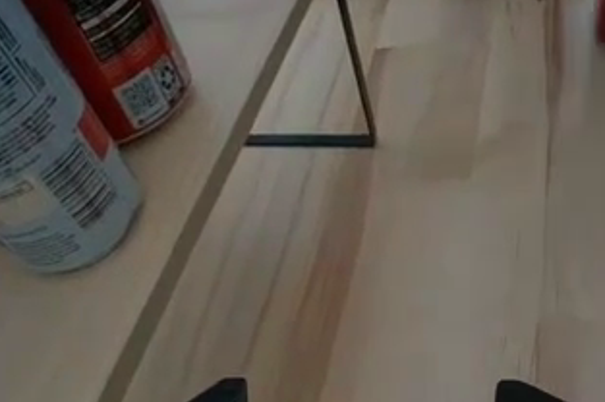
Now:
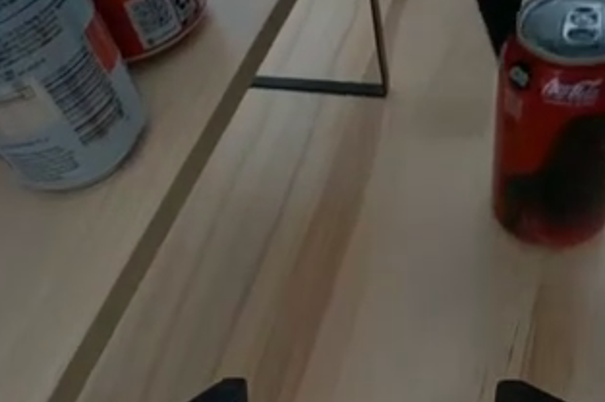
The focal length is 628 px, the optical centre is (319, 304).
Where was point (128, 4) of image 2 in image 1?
[117, 91]
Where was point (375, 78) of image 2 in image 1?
[363, 129]
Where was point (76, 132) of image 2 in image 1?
[74, 217]
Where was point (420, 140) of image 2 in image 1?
[410, 186]
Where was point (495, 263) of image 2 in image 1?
[492, 303]
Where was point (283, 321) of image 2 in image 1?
[288, 375]
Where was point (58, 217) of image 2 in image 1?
[61, 297]
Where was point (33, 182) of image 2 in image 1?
[36, 265]
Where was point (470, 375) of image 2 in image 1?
out of view
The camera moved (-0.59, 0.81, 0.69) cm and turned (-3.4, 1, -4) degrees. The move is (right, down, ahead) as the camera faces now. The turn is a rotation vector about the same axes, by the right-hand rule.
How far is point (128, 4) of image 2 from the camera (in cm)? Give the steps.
Same point in image 1: (117, 91)
Lens distortion: small
Without the rotation = (117, 91) rotated by (3.4, -1, 4) degrees = (117, 33)
Parallax in y = 33 - 4 = 29 px
Pixels from centre = 33 - 304 = -271 px
Depth = (focal length × move down - pixels from centre × move ahead) / parallax = (628 × 0.81 - (-271) × 0.69) / 29 = (508.68 - (-186.99)) / 29 = 695.67 / 29 = 24.0 cm
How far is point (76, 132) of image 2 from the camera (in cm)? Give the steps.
Same point in image 1: (74, 217)
Lens distortion: small
Without the rotation = (74, 217) rotated by (3.4, -1, 4) degrees = (67, 160)
Parallax in y = 160 - 132 = 28 px
Pixels from centre = 160 - 304 = -144 px
Depth = (focal length × move down - pixels from centre × move ahead) / parallax = (628 × 0.81 - (-144) × 0.69) / 28 = (508.68 - (-99.36)) / 28 = 608.04 / 28 = 21.7 cm
